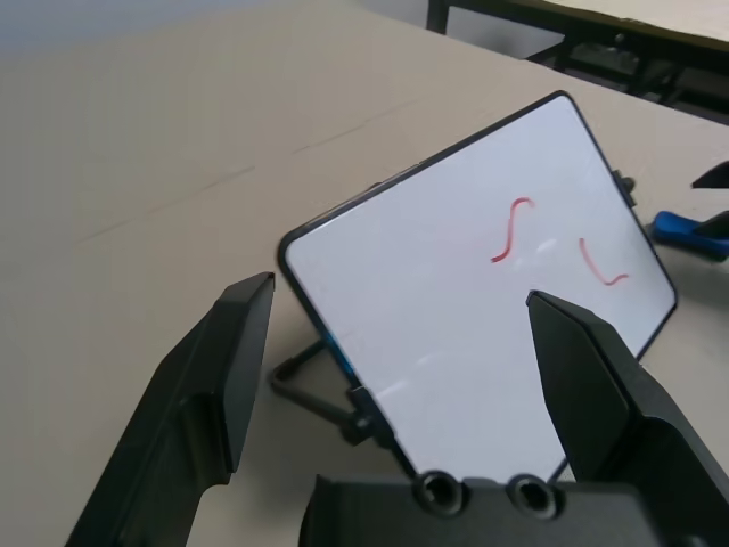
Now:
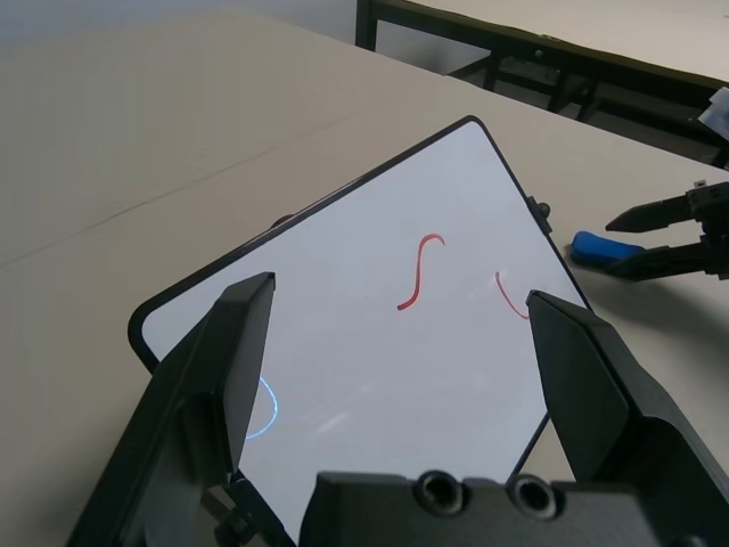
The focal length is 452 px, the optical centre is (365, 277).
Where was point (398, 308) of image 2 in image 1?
[491, 260]
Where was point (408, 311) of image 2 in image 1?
[500, 265]
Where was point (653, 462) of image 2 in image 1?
on the gripper
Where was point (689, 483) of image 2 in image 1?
on the gripper
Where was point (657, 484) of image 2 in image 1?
on the gripper
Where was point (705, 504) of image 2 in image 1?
on the gripper
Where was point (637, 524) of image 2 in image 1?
on the gripper
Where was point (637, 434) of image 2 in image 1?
on the gripper
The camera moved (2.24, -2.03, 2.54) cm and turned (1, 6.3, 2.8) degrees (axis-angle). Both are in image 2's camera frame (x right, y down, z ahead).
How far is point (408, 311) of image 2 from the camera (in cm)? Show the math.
Match in image 1: (500, 265)
Lens distortion: small
Corrected for the turn = (500, 265) rotated by (-1, -6.3, -2.8) degrees = (447, 268)
Shift in y = 268 − 311 = -43 px
Pixels from centre = 268 − 277 = -9 px
Depth = (focal length × move down − pixels from centre × move ahead) ÷ shift = (452 × (-2.03) − (-9) × 2.54) ÷ (-43) = (-917.56 − (-22.86)) ÷ (-43) = -894.7 ÷ (-43) = 20.8 cm
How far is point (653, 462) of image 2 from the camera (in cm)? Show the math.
Match in image 1: it moves with the camera, so can't triangulate
Estimated depth ≈ 7.8 cm
